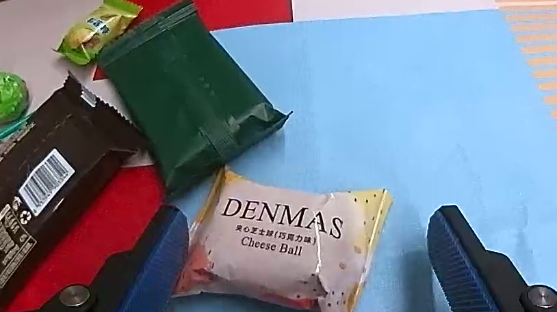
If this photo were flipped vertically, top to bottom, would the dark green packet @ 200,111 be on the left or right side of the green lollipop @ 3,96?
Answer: right
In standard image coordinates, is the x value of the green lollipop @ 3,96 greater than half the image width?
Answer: no
